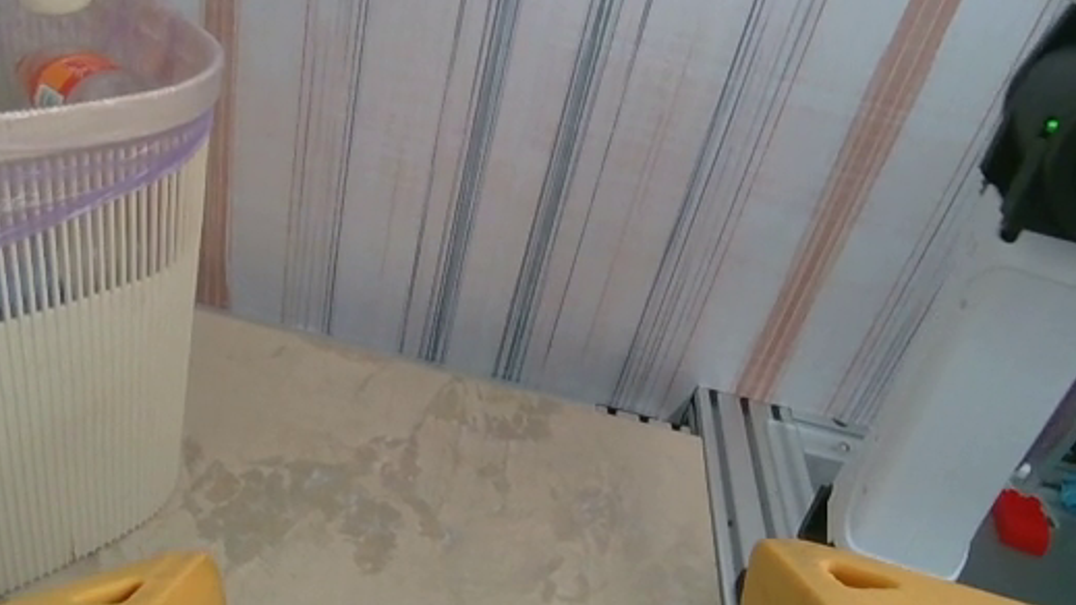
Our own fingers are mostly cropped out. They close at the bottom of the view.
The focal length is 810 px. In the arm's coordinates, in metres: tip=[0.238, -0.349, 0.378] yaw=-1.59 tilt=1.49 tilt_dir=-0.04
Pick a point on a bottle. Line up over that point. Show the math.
Bottle: at (57, 77)
Where the gripper would land: below the picture
Offset right in the picture ≈ -0.217 m
Offset up in the picture ≈ 0.370 m
Picture right, in the arm's axes = (cos(yaw), sin(yaw)) = (cos(-1.59), sin(-1.59)) = (-0.019, -1.000)
Picture up, in the arm's axes = (-sin(yaw), cos(yaw)) = (1.000, -0.019)
Move = offset right × picture right + offset up × picture up = -0.217 × (-0.019, -1.000) + 0.370 × (1.000, -0.019) = (0.374, 0.210) m
Target = tip + move = (0.238, -0.349) + (0.374, 0.210) = (0.612, -0.139) m
Distance to move = √(0.374² + 0.210²) = 0.429 m
Lined up to begin with (within 0.02 m)? 0.429 ≥ 0.02, so no
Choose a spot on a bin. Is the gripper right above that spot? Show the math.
Bin: at (7, 253)
Where the gripper would land: below the picture
Offset right in the picture ≈ -0.181 m
Offset up in the picture ≈ 0.235 m
Picture right, in the arm's axes = (cos(yaw), sin(yaw)) = (cos(-1.59), sin(-1.59)) = (-0.019, -1.000)
Picture up, in the arm's axes = (-sin(yaw), cos(yaw)) = (1.000, -0.019)
Move = offset right × picture right + offset up × picture up = -0.181 × (-0.019, -1.000) + 0.235 × (1.000, -0.019) = (0.238, 0.177) m
Target = tip + move = (0.238, -0.349) + (0.238, 0.177) = (0.476, -0.172) m
Distance to move = √(0.238² + 0.177²) = 0.297 m
Lined up (within 0.02 m)? 0.297 ≥ 0.02, so no
